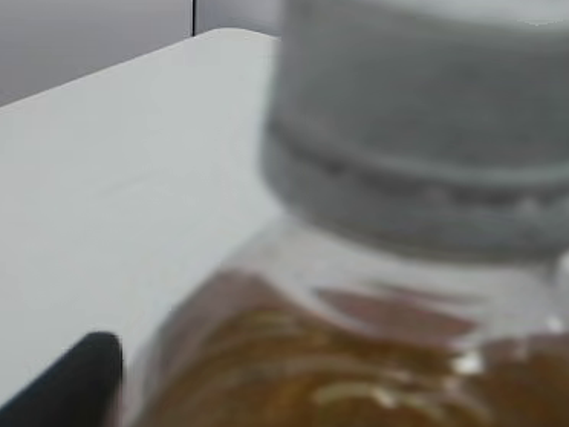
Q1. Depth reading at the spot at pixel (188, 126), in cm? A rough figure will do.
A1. 55 cm

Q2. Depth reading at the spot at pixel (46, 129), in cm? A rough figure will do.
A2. 52 cm

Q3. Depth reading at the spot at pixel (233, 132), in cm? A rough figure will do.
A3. 54 cm

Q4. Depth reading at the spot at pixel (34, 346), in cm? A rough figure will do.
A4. 34 cm

